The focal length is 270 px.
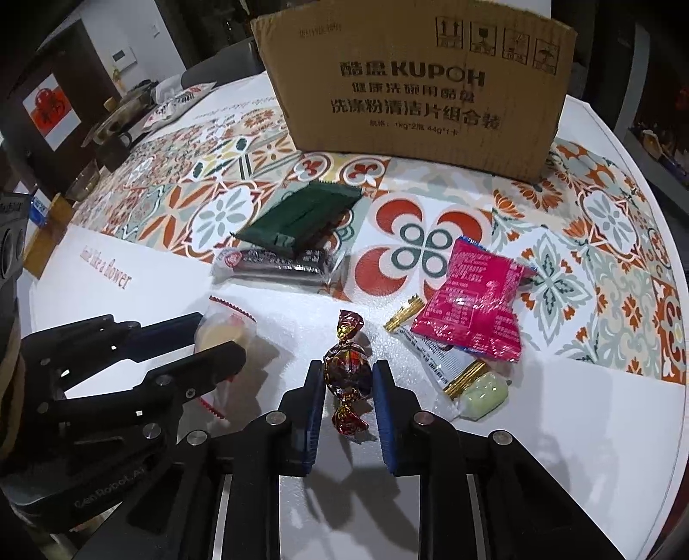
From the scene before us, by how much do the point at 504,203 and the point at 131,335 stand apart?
0.27 m

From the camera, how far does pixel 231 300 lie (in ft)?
0.58

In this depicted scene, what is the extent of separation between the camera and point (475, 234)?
6.55 inches

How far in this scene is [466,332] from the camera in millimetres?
120

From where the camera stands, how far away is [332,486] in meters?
0.12

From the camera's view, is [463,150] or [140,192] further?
[140,192]

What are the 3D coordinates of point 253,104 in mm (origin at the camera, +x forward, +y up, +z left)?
(367, 349, 173)

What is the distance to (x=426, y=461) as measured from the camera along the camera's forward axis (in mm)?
65

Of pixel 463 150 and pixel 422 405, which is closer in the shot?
pixel 422 405

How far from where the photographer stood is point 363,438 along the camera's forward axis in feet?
0.41

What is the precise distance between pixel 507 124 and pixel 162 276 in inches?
12.55

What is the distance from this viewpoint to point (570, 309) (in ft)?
0.43

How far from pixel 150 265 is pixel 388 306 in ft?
0.78

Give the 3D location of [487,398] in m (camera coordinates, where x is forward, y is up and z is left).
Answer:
(0.112, -0.050, -0.069)

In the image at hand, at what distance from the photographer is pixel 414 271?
0.16 metres

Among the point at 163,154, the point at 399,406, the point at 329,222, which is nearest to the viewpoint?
the point at 399,406

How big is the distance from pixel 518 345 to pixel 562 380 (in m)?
0.05
